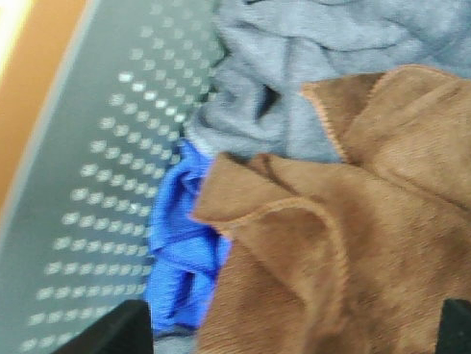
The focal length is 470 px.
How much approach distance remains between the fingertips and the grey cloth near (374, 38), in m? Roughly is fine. 0.18
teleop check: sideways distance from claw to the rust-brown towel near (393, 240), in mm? 42 to the right
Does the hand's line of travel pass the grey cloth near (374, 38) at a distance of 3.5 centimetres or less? no
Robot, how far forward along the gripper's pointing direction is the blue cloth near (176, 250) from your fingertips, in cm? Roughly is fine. 13
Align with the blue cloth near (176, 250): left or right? left
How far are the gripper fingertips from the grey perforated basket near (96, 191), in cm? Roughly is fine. 12
